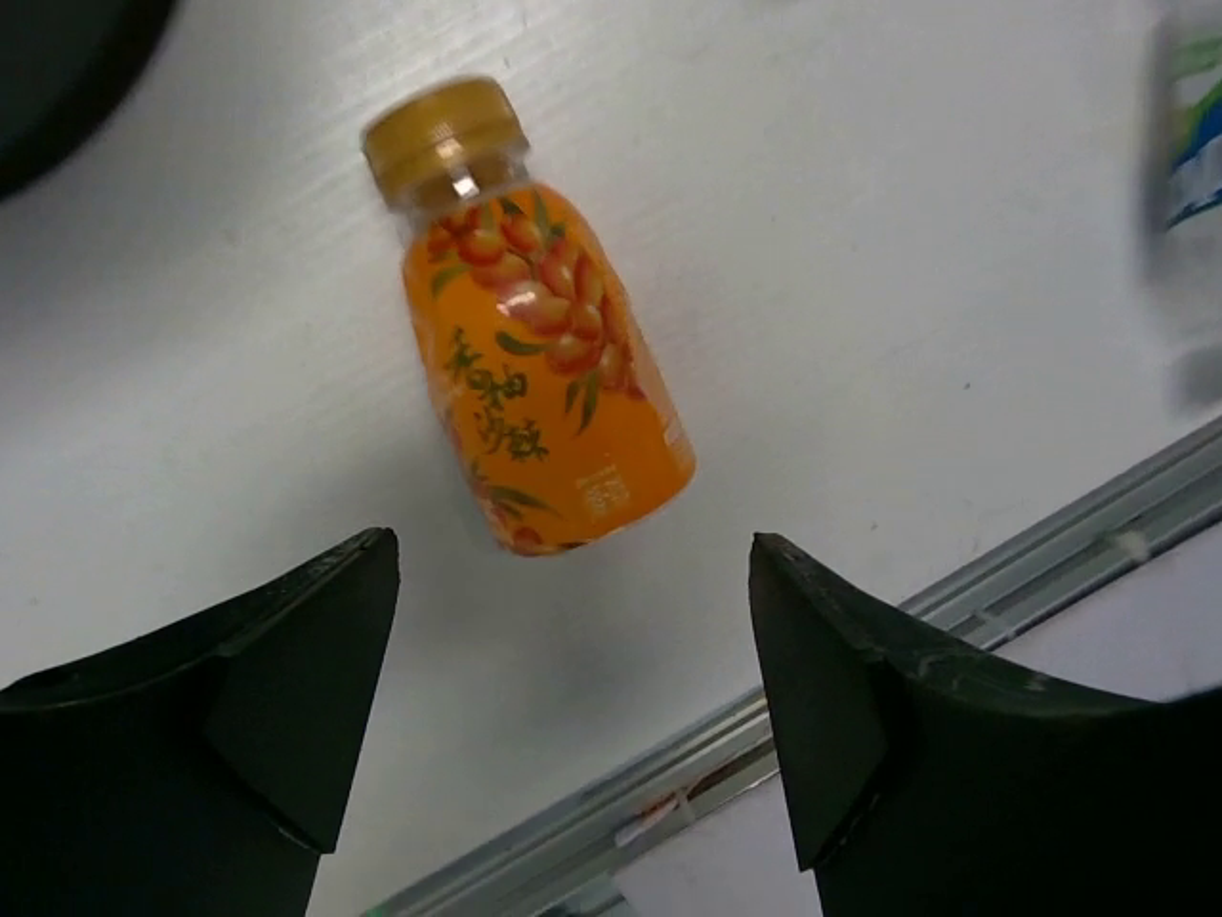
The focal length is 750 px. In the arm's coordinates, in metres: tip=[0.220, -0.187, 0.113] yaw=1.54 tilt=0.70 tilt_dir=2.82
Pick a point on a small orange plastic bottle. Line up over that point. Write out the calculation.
Small orange plastic bottle: at (545, 373)
Where the gripper would land: (538, 498)
Gap right in the image ~ 0.002 m
Gap up in the image ~ 0.031 m
Image right, in the arm's axes = (cos(yaw), sin(yaw)) = (cos(1.54), sin(1.54)) = (0.031, 1.000)
Image up, in the arm's axes = (-sin(yaw), cos(yaw)) = (-1.000, 0.031)
Move = gap right * image right + gap up * image up = 0.002 * (0.031, 1.000) + 0.031 * (-1.000, 0.031) = (-0.031, 0.003) m
Goal = tip + move = (0.220, -0.187) + (-0.031, 0.003) = (0.189, -0.184) m
Distance to move = sqrt((-0.031)**2 + 0.003**2) = 0.031 m
Lined up to begin with (within 0.02 m)? 0.031 >= 0.02, so no
